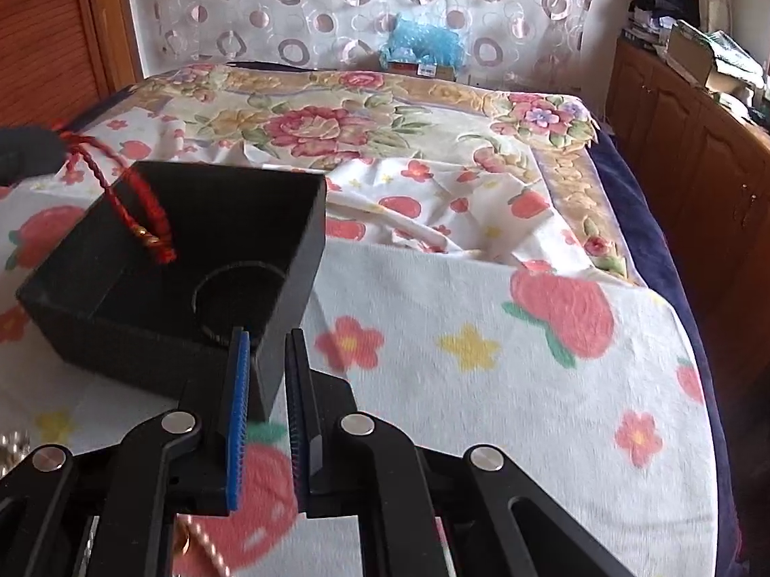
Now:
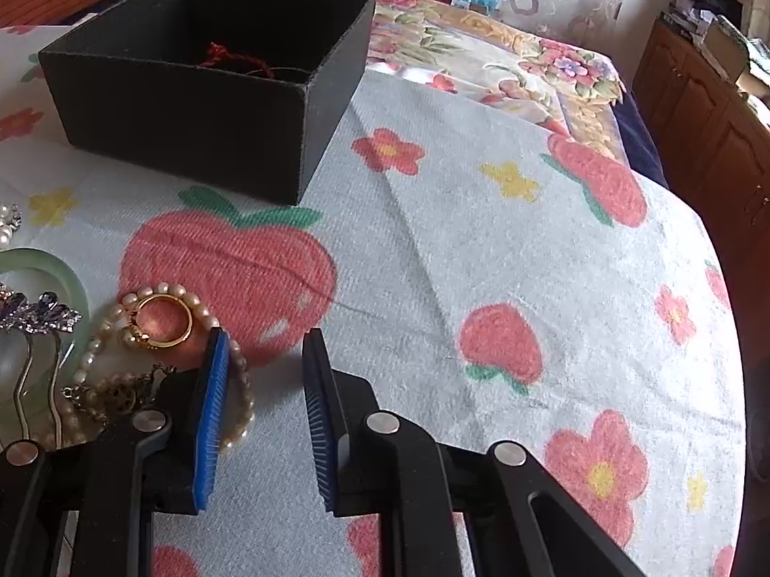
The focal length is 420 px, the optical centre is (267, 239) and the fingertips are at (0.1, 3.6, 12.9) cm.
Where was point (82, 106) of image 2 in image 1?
[66, 342]
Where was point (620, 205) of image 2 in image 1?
[584, 336]
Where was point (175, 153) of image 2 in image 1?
[153, 384]
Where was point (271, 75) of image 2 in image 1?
[232, 277]
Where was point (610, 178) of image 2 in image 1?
[575, 305]
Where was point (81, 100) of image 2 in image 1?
[60, 338]
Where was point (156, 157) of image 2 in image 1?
[138, 383]
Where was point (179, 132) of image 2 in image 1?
[152, 374]
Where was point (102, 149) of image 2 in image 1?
[90, 367]
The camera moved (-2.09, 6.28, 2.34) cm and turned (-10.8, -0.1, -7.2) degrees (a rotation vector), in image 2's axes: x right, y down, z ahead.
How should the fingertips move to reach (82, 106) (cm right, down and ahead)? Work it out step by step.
In image 1: (66, 342)
Lens distortion: too large to triangulate
Depth: about 17.2 cm
Right of the camera: about -8.5 cm
Down from the camera: about -6.1 cm
From the fingertips = (right, down, depth) - fingertips = (-8.5, -6.1, 17.2) - (0.1, 3.6, 12.9) = (-8.6, -9.7, 4.3) cm
Would closing now pinch that exact spot? no
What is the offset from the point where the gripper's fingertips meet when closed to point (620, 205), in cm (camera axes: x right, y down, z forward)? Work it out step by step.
In image 1: (584, 336)
Lens distortion: too large to triangulate
Depth: about 17.5 cm
Right of the camera: about 20.2 cm
Down from the camera: about -1.9 cm
From the fingertips = (right, down, depth) - fingertips = (20.2, -1.9, 17.5) - (0.1, 3.6, 12.9) = (20.1, -5.5, 4.6) cm
Would closing now pinch that exact spot? no
